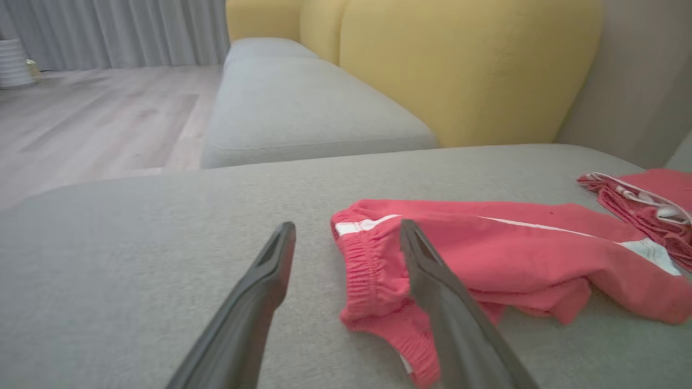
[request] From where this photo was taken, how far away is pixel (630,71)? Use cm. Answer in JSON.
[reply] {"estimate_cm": 54.8}
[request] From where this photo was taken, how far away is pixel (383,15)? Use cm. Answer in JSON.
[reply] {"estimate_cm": 94.7}
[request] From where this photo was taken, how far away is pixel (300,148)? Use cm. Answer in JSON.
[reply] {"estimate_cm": 55.3}
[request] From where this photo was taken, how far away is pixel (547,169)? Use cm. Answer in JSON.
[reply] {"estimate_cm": 41.2}
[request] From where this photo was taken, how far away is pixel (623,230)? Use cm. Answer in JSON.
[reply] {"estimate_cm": 25.0}
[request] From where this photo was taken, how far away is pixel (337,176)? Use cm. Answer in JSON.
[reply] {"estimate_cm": 36.0}
